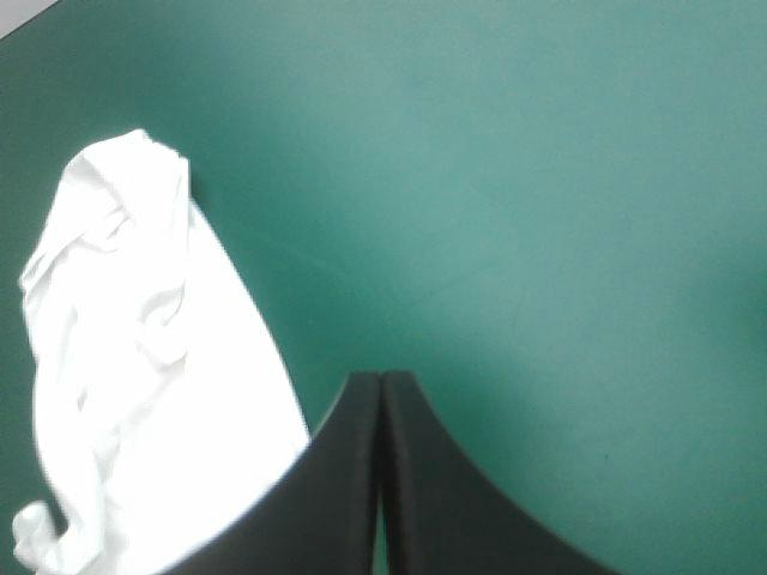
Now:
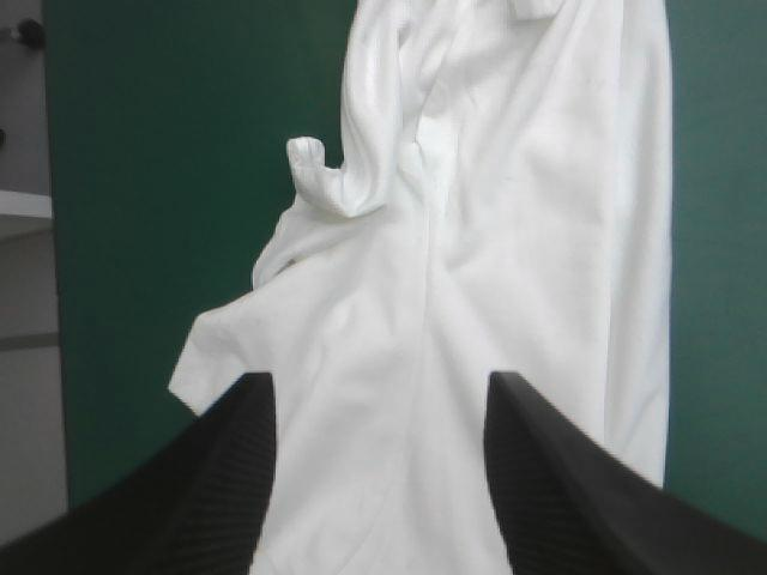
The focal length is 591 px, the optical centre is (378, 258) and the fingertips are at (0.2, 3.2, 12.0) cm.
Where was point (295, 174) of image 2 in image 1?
[20, 557]
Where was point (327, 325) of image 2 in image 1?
out of view
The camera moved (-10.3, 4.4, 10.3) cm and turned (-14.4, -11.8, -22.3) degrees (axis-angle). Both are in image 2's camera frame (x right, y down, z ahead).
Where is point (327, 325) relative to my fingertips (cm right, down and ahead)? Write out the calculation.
In image 1: out of view, so can't triangulate
Estimated depth ≈ 30.2 cm
Right of the camera = (x - centre x) * depth / focal length = (327 - 378) * 30.2 / 591 = -2.6 cm
Down from the camera = (y - centre y) * depth / focal length = (325 - 258) * 30.2 / 591 = 3.4 cm
From the fingertips = (right, down, depth) - fingertips = (-2.6, 3.4, 30.2) - (0.2, 3.2, 12.0) = (-2.8, 0.2, 18.2) cm
Would closing now pinch that exact spot? no
